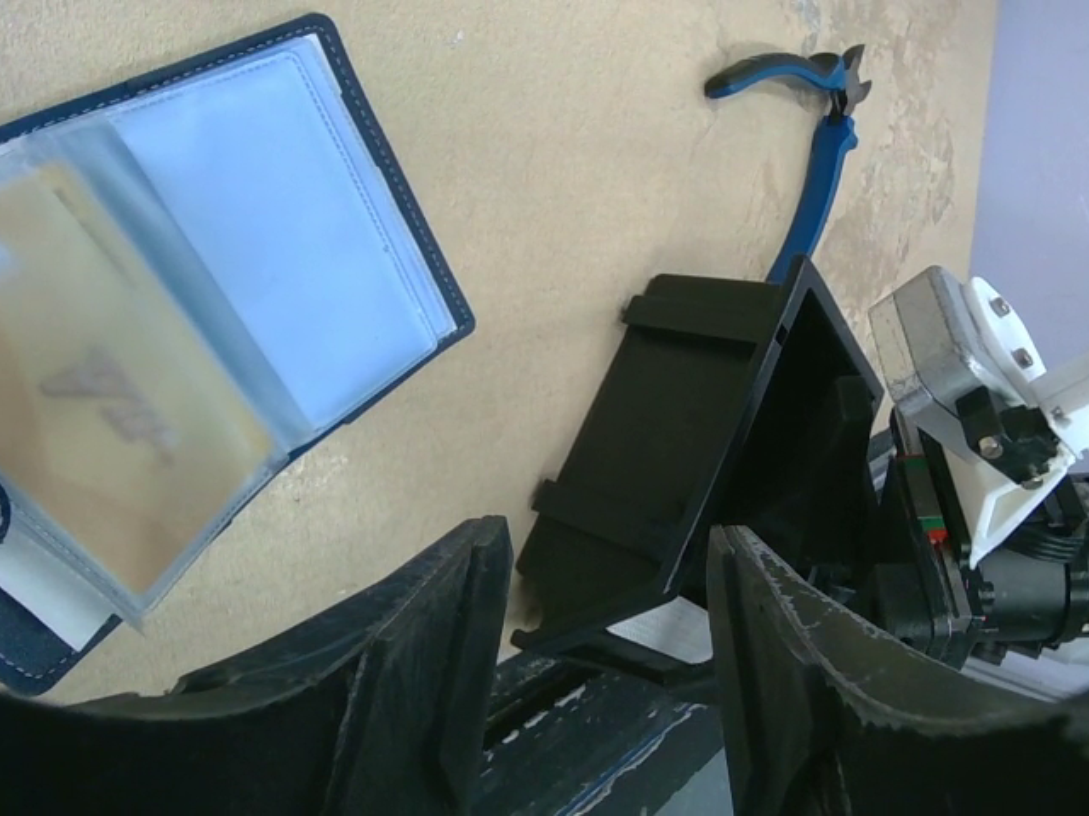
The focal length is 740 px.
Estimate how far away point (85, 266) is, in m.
0.16
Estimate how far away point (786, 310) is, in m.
0.28
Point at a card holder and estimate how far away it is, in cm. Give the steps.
Pixel: (181, 271)
Opposite edges: (27, 119), (222, 526)
Size in the image = sqrt((222 - 27)^2 + (526 - 119)^2) = 451 px
Actual size ≈ 10.3 cm
Depth = focal length * actual size / size in the image = 740 * 10.3 / 451 = 16.9 cm
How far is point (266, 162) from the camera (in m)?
0.19
